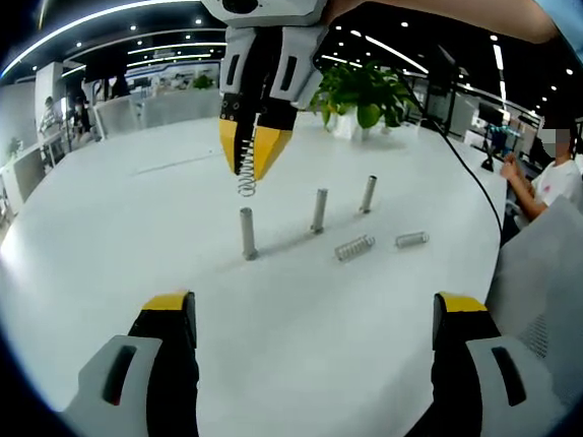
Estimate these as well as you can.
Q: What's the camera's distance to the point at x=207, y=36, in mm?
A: about 3723 mm
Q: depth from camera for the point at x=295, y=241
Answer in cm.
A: about 25.5 cm
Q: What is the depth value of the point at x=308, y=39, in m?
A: about 0.106 m
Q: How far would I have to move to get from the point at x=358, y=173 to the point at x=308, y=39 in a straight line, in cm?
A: about 36.6 cm
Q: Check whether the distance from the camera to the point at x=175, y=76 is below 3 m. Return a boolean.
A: false
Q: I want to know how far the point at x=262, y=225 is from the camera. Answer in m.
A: about 0.277 m
